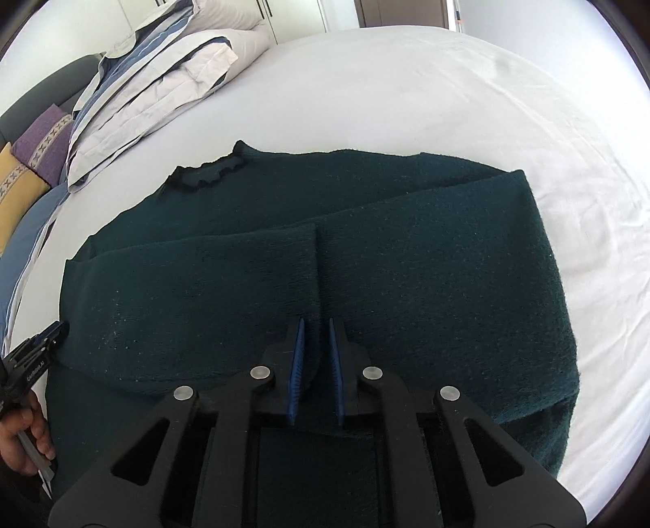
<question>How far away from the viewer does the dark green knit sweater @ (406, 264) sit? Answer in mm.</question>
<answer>roughly 129 millimetres</answer>
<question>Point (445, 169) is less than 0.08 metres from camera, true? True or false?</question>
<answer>false</answer>
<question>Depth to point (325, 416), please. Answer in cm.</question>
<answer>roughly 10.4 centimetres</answer>
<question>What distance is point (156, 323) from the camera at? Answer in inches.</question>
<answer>roughly 5.8 inches</answer>
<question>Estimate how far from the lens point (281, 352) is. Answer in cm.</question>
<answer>roughly 8.9 centimetres</answer>
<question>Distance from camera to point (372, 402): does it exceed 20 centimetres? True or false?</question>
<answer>false</answer>
